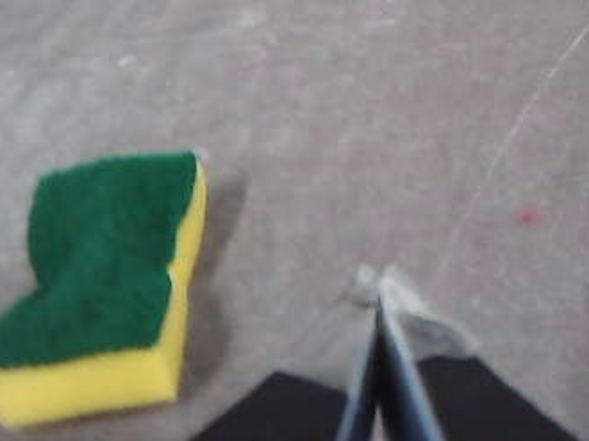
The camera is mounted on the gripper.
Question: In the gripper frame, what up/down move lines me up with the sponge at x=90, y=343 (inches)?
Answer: down 3.3 inches

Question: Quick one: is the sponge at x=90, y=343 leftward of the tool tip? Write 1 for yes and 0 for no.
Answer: 1

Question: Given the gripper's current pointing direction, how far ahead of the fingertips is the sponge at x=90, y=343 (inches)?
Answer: about 4.1 inches

